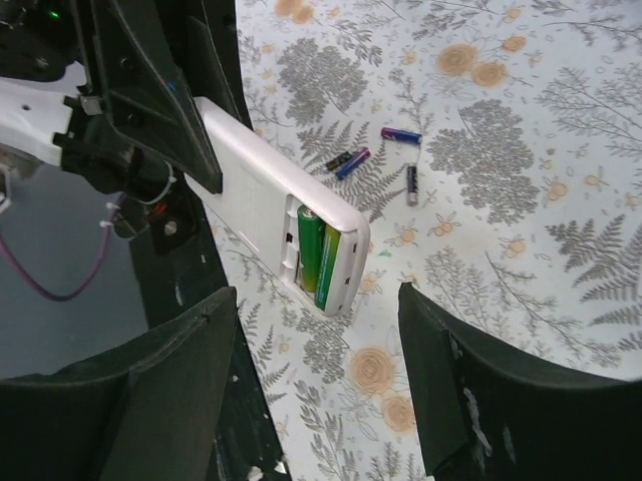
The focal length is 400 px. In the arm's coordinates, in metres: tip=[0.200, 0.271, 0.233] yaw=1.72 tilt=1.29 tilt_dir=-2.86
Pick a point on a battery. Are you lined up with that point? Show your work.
Battery: pixel (311, 224)
Spot straight below the gripper: (329, 302)
Gap right in the image ≈ 0.004 m
Gap up in the image ≈ 0.024 m
Image right, in the arm's axes = (cos(yaw), sin(yaw)) = (cos(1.72), sin(1.72)) = (-0.149, 0.989)
Image up, in the arm's axes = (-sin(yaw), cos(yaw)) = (-0.989, -0.149)
Move = gap right * image right + gap up * image up = 0.004 * (-0.149, 0.989) + 0.024 * (-0.989, -0.149) = (-0.024, 0.000) m
Goal = tip + move = (0.200, 0.271) + (-0.024, 0.000) = (0.176, 0.271) m
Distance to move = sqrt((-0.024)^2 + 0.000^2) = 0.024 m
Lined up (within 0.02 m)? 0.024 >= 0.02, so no
